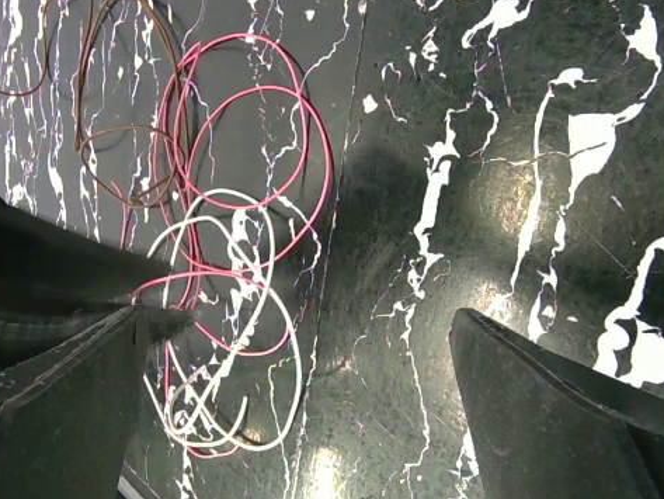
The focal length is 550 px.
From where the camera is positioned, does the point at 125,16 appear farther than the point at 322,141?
Yes

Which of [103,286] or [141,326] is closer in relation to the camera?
[141,326]

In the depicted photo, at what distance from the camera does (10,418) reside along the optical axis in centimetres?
7.7

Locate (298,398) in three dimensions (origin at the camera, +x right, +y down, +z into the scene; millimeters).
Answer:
(-15, 67, 248)

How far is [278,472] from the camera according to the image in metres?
0.264

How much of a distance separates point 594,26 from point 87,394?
159mm

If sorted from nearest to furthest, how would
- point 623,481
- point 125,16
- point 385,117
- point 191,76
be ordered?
point 623,481
point 385,117
point 191,76
point 125,16

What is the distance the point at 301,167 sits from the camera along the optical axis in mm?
234

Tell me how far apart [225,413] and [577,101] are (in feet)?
0.728

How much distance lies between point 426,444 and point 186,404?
0.160 m

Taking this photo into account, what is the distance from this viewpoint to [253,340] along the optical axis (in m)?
0.267

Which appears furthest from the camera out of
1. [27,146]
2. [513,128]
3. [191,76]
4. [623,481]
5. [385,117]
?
[27,146]

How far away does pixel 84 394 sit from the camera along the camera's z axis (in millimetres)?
103

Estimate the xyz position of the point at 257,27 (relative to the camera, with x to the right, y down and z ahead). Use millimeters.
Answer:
(-33, -99, 242)

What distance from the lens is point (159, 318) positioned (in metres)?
0.220

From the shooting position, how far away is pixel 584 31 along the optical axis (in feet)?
0.516

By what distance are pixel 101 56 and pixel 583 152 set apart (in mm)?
293

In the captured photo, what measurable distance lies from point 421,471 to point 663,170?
133mm

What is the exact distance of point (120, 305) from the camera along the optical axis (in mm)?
206

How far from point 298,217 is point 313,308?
4.0cm

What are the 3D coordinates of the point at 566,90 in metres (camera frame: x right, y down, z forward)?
(0.068, -0.046, 0.162)

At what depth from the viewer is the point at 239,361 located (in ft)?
0.904

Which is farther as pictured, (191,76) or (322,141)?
(191,76)
